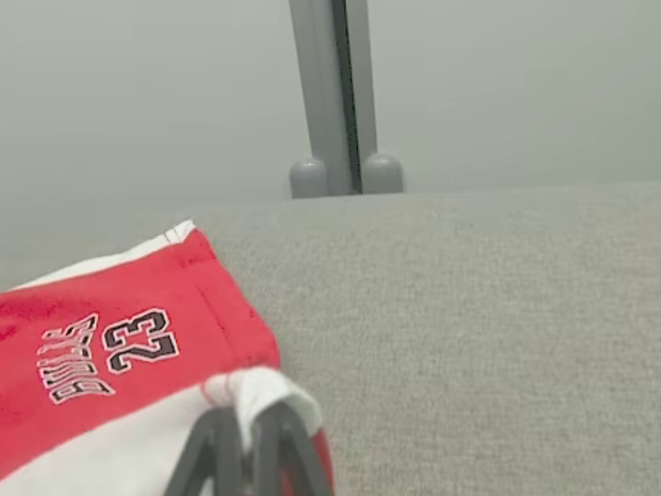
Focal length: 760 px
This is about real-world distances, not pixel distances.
Prompt: distance from the point at (60,334) to the point at (188,322)?
Response: 2.5 inches

Prompt: Camera distance of the point at (201,218)?
Response: 17.8 inches

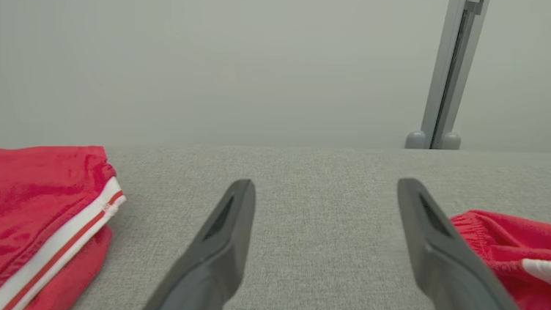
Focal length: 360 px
Prompt: distance from the point at (139,229) to the point at (518,283)?
Response: 9.7 inches

Prompt: Camera distance of the point at (365,289)?
Response: 8.4 inches

